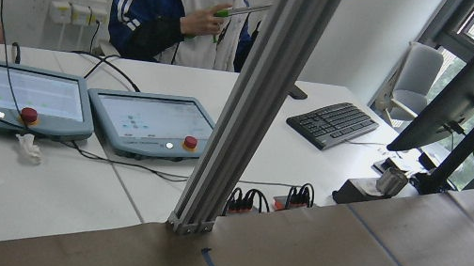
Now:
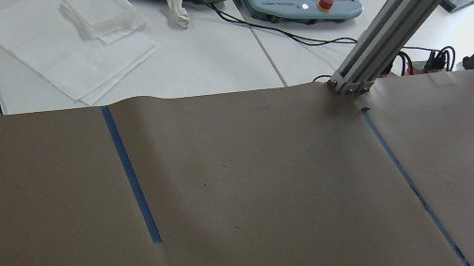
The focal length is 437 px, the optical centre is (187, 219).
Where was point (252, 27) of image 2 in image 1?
[114, 164]
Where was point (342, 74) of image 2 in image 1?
[177, 215]
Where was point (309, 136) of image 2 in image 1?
out of view
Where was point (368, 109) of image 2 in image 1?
[209, 250]
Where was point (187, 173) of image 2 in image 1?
out of view
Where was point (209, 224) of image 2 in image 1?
out of view
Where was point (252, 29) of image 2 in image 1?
[113, 165]
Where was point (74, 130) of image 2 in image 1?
out of view
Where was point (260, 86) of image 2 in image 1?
[111, 222]
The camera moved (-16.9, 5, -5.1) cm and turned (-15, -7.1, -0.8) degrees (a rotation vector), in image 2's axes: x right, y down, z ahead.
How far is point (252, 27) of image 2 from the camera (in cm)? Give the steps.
Match in image 1: (114, 164)
Lens distortion: small
Without the rotation = (114, 164) rotated by (15, 7.1, 0.8) degrees = (168, 42)
Shift in x = 168 - 252 = -84 px
Pixels from centre = 168 - 187 = -19 px
Depth = (focal length * move right - pixels from centre * move ahead) / shift = (437 * (-16.9) - (-19) * (-5.1)) / (-84) = (-7385.3 - 96.9) / (-84) = -7482.2 / (-84) = 89.1 cm
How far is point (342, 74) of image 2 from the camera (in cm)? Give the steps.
Match in image 1: (177, 215)
Lens distortion: small
Without the rotation = (177, 215) rotated by (15, 7.1, 0.8) degrees = (233, 97)
Shift in x = 233 - 342 = -109 px
Pixels from centre = 233 - 187 = 46 px
Depth = (focal length * move right - pixels from centre * move ahead) / shift = (437 * (-16.9) - 46 * (-5.1)) / (-109) = (-7385.3 - (-234.6)) / (-109) = -7150.7 / (-109) = 65.6 cm
